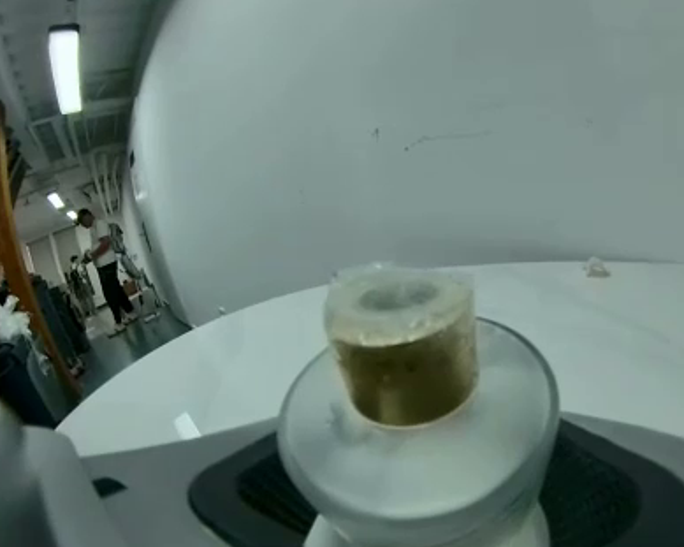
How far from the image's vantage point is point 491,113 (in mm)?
284

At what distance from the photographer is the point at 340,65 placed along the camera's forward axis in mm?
439

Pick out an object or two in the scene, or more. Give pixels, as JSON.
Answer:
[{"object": "small container", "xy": [422, 447]}]

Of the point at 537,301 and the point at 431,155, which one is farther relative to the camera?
the point at 431,155

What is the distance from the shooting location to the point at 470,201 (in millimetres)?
348

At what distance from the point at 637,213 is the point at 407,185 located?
34.1 cm

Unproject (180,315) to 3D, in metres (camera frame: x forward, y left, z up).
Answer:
(3.058, 1.901, -0.464)

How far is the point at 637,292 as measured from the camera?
0.493ft

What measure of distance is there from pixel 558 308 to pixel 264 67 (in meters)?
0.804

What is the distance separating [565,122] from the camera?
21.9 cm

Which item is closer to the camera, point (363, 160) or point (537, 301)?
point (537, 301)

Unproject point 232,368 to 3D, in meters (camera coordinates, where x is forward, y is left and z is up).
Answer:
(0.247, 0.105, -0.086)

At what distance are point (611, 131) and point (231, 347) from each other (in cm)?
49.5

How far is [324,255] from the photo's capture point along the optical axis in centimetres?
64.8

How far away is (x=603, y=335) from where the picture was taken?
0.133m

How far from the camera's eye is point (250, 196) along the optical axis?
0.831 m

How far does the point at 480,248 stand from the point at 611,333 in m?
0.241

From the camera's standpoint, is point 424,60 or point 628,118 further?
point 424,60
